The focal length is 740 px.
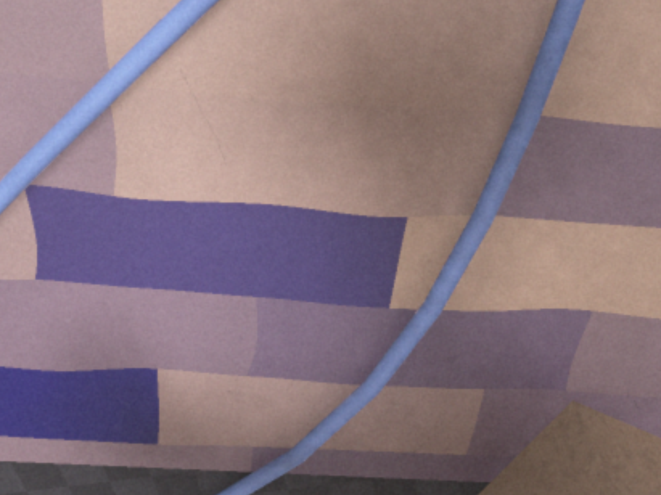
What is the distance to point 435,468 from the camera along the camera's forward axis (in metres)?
0.256

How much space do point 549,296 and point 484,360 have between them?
0.029m

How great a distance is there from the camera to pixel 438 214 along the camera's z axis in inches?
7.89

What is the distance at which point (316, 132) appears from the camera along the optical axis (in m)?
0.186

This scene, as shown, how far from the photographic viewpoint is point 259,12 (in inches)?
6.65

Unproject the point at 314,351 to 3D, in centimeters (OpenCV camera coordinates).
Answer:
(-0.5, 3.1, 22.5)

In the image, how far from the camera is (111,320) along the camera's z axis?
215 mm

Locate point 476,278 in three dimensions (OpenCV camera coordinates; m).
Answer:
(0.041, 0.009, 0.213)

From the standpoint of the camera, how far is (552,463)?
236mm

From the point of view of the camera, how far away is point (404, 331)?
21.8cm

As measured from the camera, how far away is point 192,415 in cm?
23.7

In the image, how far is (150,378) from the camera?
8.98 inches

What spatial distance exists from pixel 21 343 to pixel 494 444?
155mm

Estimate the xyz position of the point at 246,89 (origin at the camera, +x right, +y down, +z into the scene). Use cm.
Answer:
(-2.0, -3.8, 17.9)

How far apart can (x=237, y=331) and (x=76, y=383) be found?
0.055m
